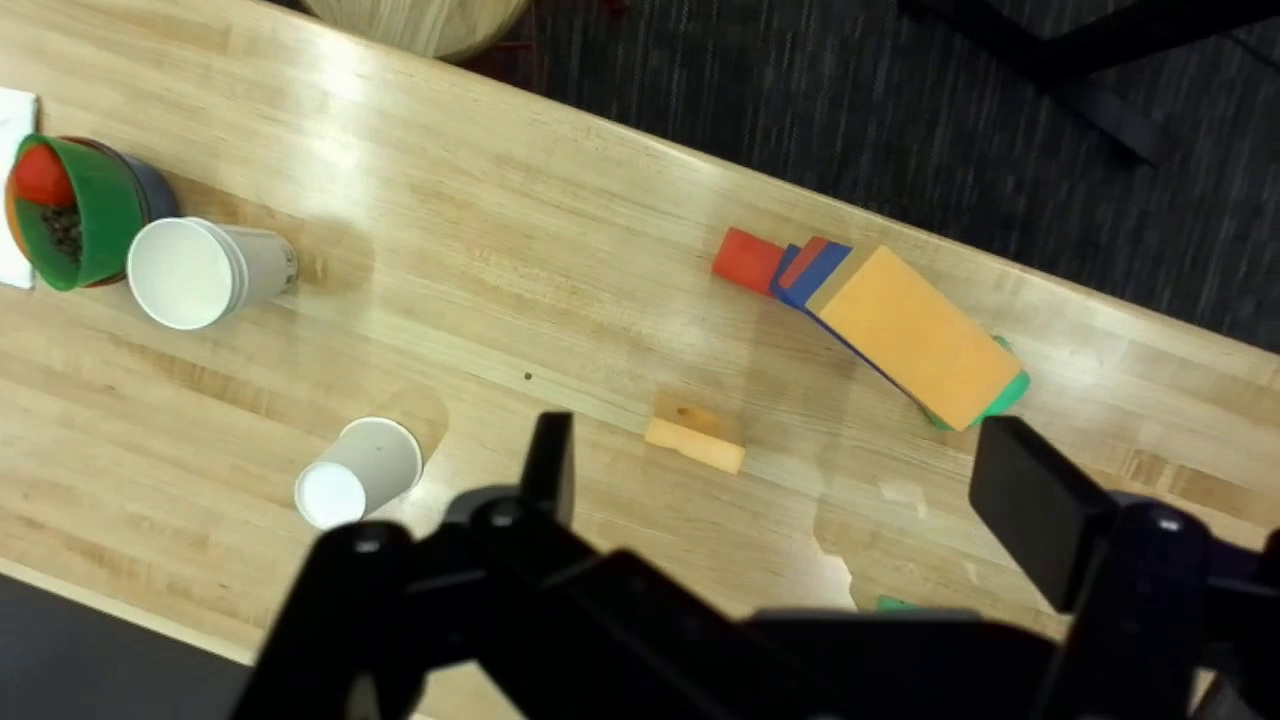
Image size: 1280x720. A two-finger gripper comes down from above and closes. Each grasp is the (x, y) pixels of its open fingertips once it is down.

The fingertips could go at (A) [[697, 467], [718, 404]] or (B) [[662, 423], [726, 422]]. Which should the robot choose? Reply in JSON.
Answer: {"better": "A", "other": "finger_hits_object"}

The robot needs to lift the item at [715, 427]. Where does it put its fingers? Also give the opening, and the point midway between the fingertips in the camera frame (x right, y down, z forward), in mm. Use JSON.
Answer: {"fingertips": [[660, 459], [734, 400]], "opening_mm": 78, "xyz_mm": [45, 57, 585]}

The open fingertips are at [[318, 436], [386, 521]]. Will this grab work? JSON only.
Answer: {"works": true}

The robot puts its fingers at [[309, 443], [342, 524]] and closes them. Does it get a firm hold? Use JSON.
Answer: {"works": true}

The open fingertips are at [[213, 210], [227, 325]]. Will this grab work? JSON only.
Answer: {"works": true}

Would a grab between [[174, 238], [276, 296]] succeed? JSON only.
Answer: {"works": false, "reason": "finger_hits_object"}

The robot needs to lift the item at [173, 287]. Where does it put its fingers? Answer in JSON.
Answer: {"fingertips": [[194, 211], [227, 325]]}

